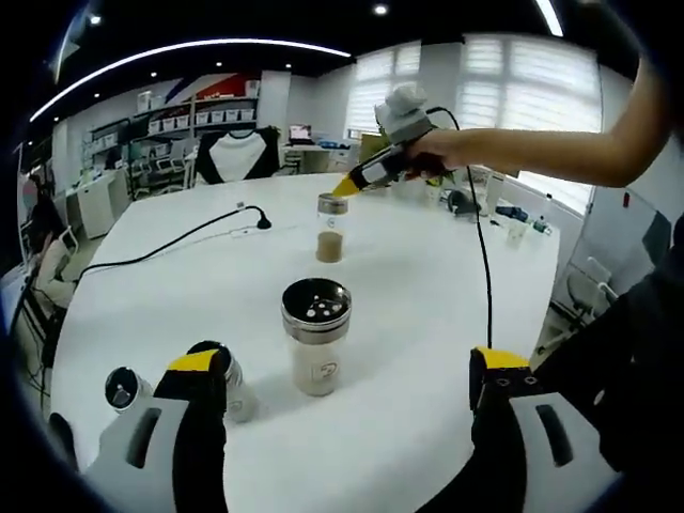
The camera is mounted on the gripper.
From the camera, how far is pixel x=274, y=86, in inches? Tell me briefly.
In camera coordinates, pixel x=274, y=86 has a depth of 145.5 inches.
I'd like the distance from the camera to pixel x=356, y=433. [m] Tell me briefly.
From where the picture was taken, pixel x=356, y=433 is about 0.172 meters away.
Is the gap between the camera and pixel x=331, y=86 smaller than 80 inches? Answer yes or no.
No.
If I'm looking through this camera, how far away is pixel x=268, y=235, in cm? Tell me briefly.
Pixel x=268, y=235 is at a depth of 50.5 centimeters.
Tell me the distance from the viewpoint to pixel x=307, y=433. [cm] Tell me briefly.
In this image, the depth of pixel x=307, y=433 is roughly 16.6 centimeters.
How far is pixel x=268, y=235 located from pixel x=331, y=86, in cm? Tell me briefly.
The straight-line distance between pixel x=268, y=235 and pixel x=331, y=86 is 487.2 centimeters.
